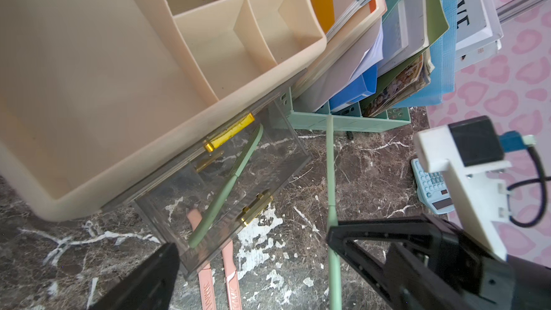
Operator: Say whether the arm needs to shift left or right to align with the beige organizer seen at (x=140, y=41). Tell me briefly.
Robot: Looks like left.
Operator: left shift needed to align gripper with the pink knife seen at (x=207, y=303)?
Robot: yes
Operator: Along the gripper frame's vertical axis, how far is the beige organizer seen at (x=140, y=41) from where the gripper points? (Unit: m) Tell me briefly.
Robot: It's 0.077 metres up.
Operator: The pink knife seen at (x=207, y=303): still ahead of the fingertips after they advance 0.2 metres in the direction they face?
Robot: no
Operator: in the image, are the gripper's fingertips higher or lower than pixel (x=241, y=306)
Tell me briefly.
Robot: In the image, the gripper's fingertips appear higher than pixel (x=241, y=306).
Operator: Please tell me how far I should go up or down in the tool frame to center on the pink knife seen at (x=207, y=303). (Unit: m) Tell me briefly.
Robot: Should be 0.267 metres down.
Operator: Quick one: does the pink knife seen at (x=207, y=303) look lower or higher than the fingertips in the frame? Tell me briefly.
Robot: In the frame, the pink knife seen at (x=207, y=303) appears lower than the fingertips.
